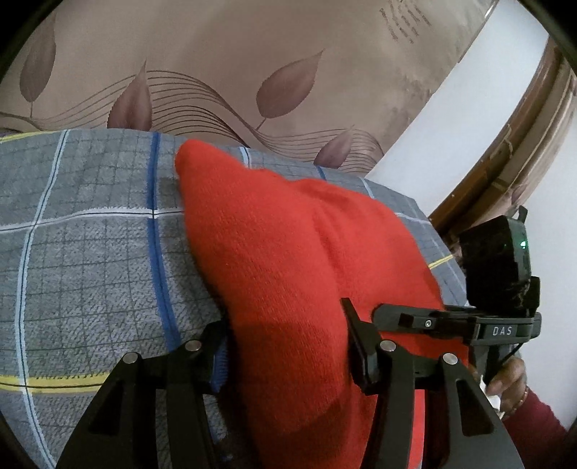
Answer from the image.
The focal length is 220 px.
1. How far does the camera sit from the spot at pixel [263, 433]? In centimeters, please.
7.3 centimeters
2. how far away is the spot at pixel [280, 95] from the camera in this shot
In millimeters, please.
194 millimeters
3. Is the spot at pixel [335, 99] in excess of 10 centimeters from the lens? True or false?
true
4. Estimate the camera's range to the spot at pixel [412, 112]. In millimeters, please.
275 millimeters
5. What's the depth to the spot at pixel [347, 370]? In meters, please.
0.081 meters
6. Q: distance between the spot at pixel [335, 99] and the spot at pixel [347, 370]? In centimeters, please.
26.9 centimeters
